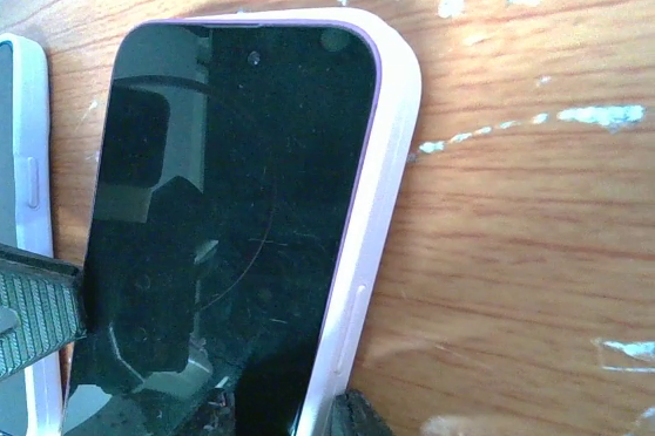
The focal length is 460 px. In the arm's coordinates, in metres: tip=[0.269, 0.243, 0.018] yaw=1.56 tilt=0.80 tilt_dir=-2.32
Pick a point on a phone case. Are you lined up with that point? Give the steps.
Phone case: pixel (29, 62)
Going straight down, the gripper lands at: (286, 407)
Error right in the image: about -0.109 m
Error up in the image: about 0.102 m
Image right, in the arm's axes = (cos(yaw), sin(yaw)) = (cos(1.56), sin(1.56)) = (0.011, 1.000)
Image up, in the arm's axes = (-sin(yaw), cos(yaw)) = (-1.000, 0.011)
Move = error right * image right + error up * image up = -0.109 * (0.011, 1.000) + 0.102 * (-1.000, 0.011) = (-0.103, -0.108) m
New position = tip + move = (0.269, 0.243) + (-0.103, -0.108) = (0.166, 0.135) m
Distance to move = sqrt((-0.103)^2 + (-0.108)^2) = 0.149 m
Lined up (within 0.02 m)? 0.149 >= 0.02, so no
